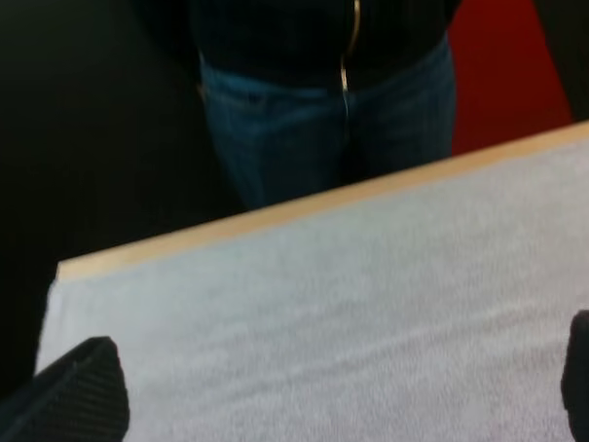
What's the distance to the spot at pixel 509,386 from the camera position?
19.5 inches
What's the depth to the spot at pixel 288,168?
33.0 inches
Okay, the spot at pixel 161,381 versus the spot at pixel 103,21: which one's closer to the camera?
the spot at pixel 161,381
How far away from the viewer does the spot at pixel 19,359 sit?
46.9 inches
